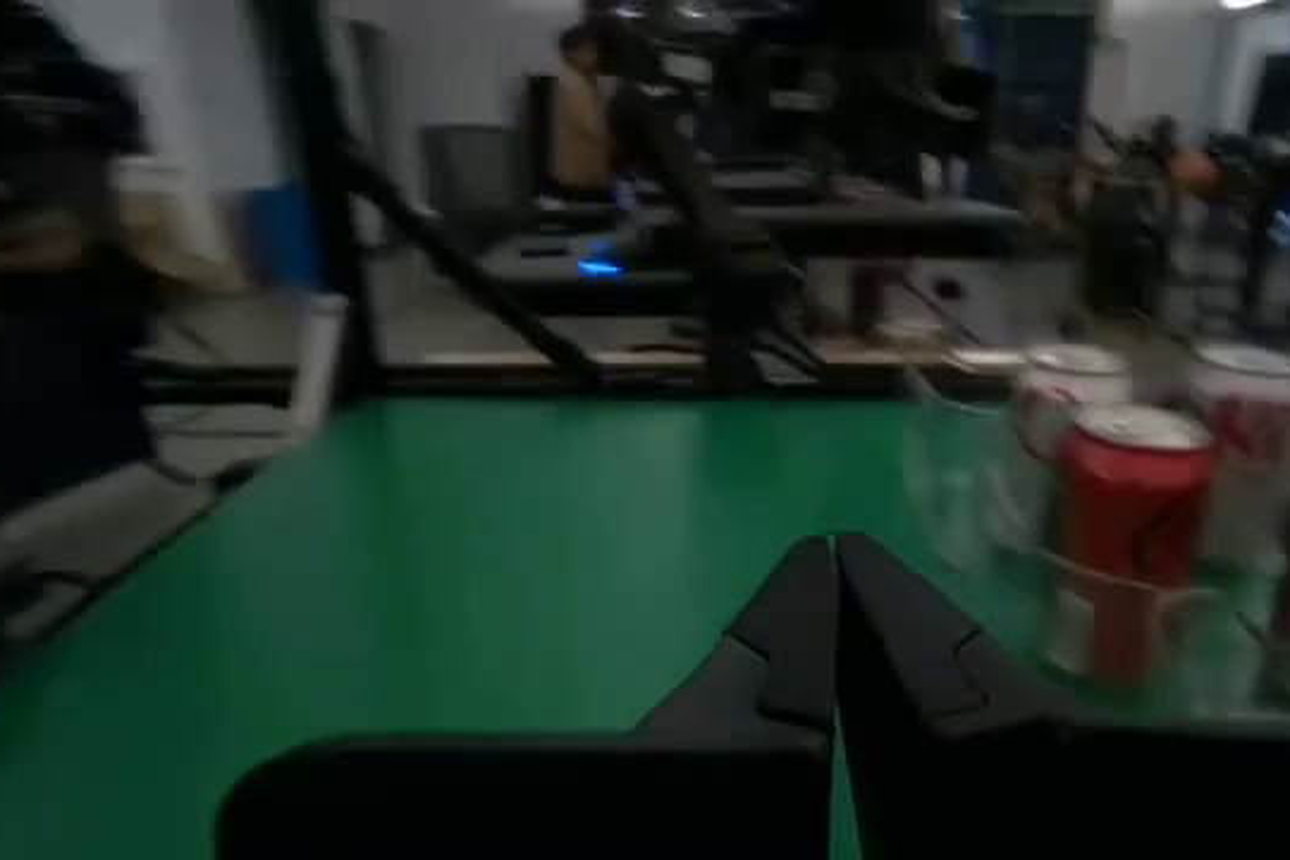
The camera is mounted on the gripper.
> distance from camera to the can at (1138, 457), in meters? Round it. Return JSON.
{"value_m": 0.32}
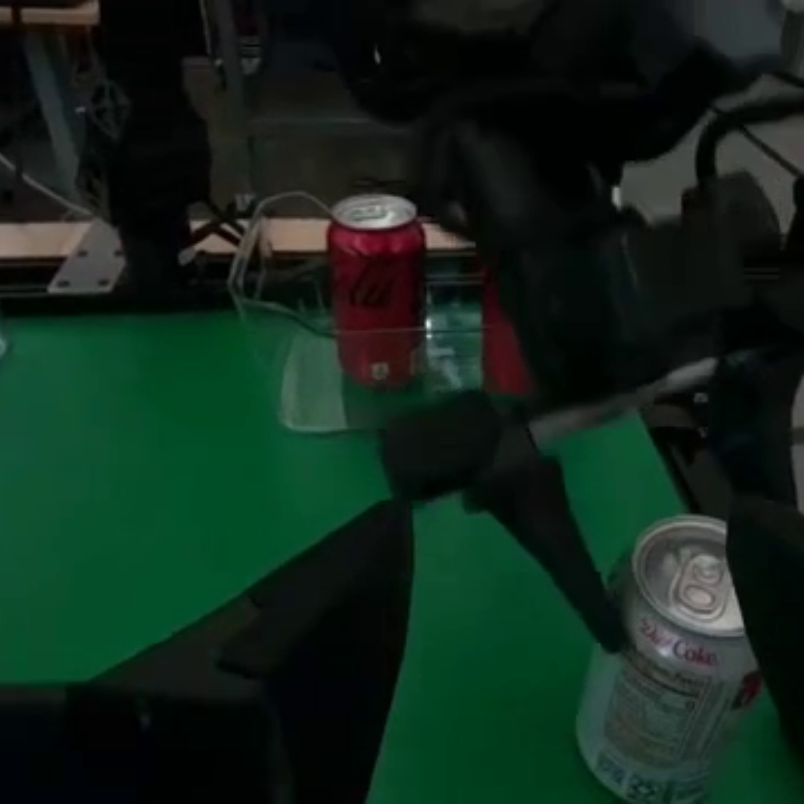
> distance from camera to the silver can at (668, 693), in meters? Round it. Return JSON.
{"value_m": 0.26}
